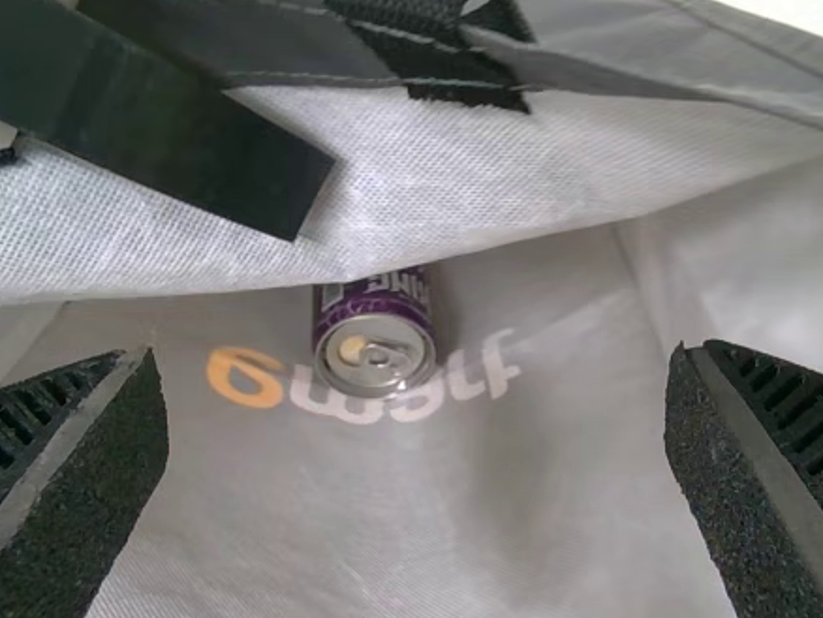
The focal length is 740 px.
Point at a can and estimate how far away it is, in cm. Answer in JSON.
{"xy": [374, 333], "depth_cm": 33.5}
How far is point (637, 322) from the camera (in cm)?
30.2
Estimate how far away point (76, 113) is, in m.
0.128
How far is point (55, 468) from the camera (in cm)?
8.3
